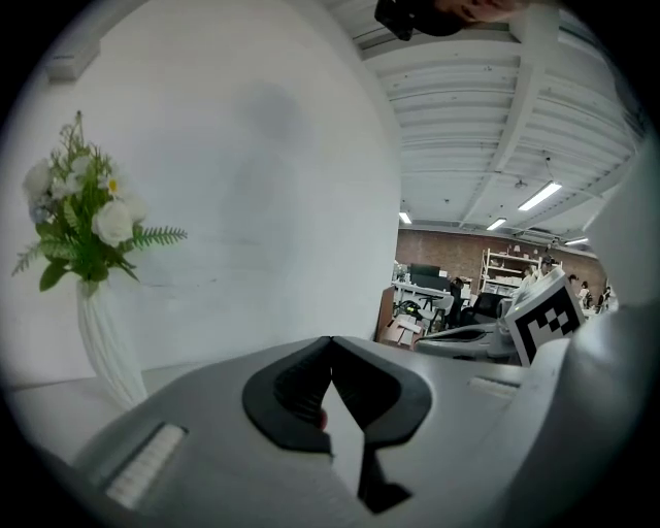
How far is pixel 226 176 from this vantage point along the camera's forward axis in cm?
26.5

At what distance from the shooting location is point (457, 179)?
6.917ft

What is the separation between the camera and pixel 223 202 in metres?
0.273

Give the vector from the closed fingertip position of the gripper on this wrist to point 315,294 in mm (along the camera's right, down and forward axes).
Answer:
(-59, 63, 447)

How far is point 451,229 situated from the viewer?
14.490 ft

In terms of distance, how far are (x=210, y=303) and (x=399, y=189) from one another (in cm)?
175.1

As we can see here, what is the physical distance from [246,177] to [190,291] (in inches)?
10.59

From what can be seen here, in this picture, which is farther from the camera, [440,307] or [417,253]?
[417,253]

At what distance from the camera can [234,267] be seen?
0.315 meters

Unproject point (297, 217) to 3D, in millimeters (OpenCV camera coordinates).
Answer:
(-92, -134, 440)

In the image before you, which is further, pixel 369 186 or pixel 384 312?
pixel 384 312

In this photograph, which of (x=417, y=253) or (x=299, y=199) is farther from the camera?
(x=417, y=253)

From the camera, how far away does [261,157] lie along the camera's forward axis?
31.6 centimetres

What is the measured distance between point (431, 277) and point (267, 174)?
3470 millimetres

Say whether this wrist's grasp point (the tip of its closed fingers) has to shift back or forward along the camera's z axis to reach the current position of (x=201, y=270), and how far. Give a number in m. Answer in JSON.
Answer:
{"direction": "forward", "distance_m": 0.148}

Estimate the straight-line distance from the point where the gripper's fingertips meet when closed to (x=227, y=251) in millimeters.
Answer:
302

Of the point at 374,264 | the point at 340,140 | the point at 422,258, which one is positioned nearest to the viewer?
the point at 340,140

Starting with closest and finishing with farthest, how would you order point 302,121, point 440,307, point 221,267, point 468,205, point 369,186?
point 221,267, point 302,121, point 369,186, point 440,307, point 468,205

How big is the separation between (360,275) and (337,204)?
435 mm

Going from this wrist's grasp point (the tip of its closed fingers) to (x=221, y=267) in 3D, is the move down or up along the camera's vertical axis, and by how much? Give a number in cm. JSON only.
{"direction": "up", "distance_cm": 4.3}

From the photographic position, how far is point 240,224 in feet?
1.026

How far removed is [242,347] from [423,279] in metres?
3.446

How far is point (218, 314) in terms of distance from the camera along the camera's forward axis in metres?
0.291

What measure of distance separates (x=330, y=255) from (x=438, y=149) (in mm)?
2330

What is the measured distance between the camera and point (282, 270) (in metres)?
0.424

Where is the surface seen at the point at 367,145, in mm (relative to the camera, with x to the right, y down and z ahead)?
(218, -660, 745)

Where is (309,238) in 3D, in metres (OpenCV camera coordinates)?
(-0.062, -0.077, 0.496)
